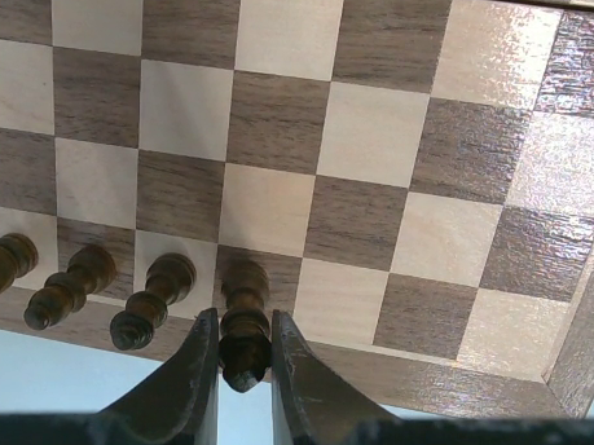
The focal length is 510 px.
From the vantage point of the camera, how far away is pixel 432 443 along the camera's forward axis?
33 mm

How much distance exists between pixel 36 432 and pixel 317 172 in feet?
0.466

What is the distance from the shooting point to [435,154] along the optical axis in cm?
16.4

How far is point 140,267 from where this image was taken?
183 millimetres

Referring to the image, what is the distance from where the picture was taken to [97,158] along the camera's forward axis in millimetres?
172

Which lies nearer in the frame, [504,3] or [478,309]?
[504,3]

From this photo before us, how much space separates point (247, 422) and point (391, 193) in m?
0.130

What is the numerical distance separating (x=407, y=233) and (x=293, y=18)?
77mm

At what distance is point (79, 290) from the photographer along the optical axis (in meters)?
0.162

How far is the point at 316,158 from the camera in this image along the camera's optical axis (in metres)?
0.167

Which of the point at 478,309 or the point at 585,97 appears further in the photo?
the point at 478,309

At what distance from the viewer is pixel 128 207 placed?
0.176m

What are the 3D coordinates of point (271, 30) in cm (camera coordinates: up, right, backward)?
(5.8, -0.8, -15.6)

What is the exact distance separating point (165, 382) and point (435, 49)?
0.122 meters

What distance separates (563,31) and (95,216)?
0.159 meters

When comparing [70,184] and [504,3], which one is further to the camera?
[70,184]

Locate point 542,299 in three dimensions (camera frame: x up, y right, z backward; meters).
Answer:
(-0.026, 0.083, -0.176)

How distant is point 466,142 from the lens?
6.40 inches

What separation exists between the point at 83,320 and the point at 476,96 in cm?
16.2

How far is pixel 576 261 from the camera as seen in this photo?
0.172m

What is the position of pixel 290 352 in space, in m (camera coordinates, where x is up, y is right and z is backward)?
(-0.028, -0.001, -0.106)
